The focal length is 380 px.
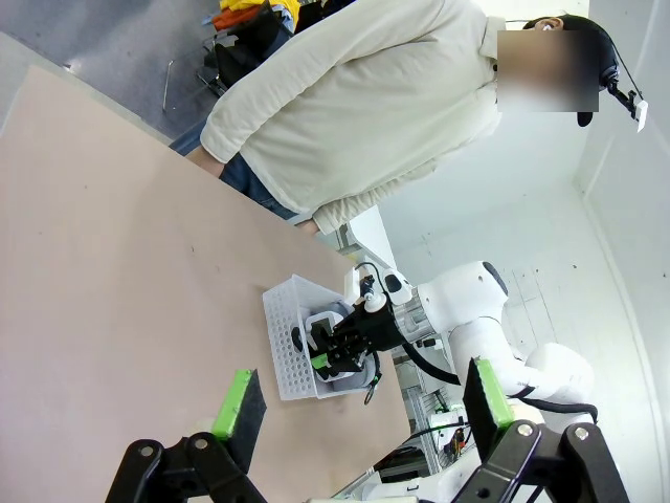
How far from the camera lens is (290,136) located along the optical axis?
0.737m

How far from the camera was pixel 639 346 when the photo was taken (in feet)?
8.714

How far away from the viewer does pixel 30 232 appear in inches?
11.61

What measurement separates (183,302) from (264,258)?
25.4 centimetres

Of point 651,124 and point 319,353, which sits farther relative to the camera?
point 651,124

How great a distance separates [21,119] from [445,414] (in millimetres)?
2444

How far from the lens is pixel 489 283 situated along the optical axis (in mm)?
556

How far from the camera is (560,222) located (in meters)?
3.486

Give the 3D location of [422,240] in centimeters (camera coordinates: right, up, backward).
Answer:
(98.6, 18.8, -420.0)

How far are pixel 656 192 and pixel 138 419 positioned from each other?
342.4 cm

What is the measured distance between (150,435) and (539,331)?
143.70 inches

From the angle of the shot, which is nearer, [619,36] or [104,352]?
[104,352]

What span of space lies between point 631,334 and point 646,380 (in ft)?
1.561

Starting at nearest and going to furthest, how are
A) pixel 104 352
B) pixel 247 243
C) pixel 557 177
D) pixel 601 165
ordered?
pixel 104 352 → pixel 247 243 → pixel 601 165 → pixel 557 177

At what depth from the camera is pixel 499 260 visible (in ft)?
12.101

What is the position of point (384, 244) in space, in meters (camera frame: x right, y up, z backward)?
(0.234, 0.059, -1.769)

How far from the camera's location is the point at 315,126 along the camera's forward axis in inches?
28.38

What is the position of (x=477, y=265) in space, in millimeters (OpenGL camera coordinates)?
(228, -13, -576)

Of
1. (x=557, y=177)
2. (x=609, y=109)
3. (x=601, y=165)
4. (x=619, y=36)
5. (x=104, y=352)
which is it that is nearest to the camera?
(x=104, y=352)

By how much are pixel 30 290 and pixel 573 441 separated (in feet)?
1.330

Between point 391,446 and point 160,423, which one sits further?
point 391,446

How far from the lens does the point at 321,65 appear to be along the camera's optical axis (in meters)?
0.600

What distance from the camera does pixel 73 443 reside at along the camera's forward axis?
26.0cm
